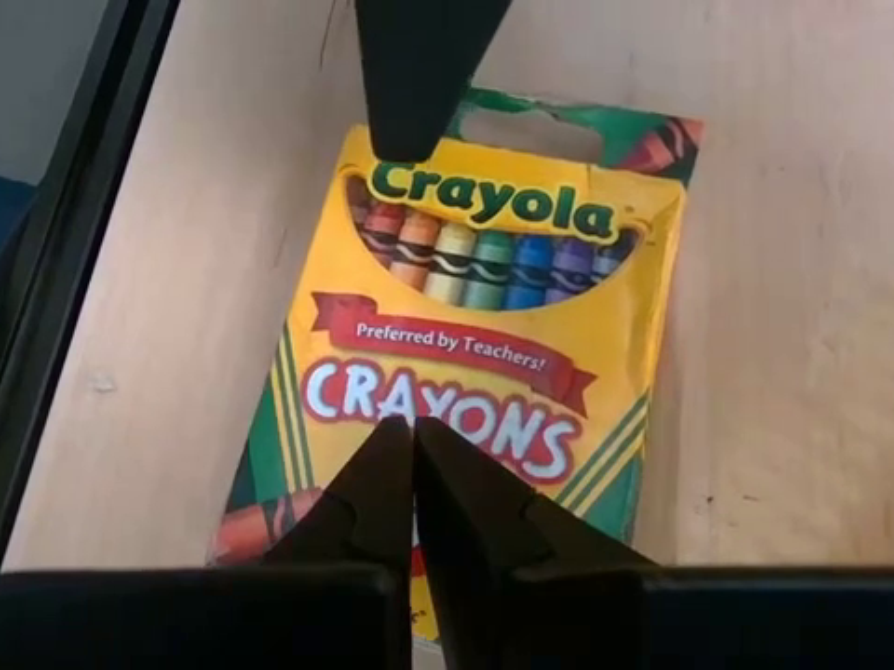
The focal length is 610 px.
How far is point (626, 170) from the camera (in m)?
0.123
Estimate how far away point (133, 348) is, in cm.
13.2
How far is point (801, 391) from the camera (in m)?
0.111
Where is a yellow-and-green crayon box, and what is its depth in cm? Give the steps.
Position in the image: (477, 308)
Opposite edges: (289, 312), (652, 375)
Apparent size = √((652 - 289)² + (375 - 312)²) = 368 px
Actual size ≈ 7.1 cm
Depth = focal length × actual size / apparent size = 610 × 7.1 / 368 = 11.8 cm
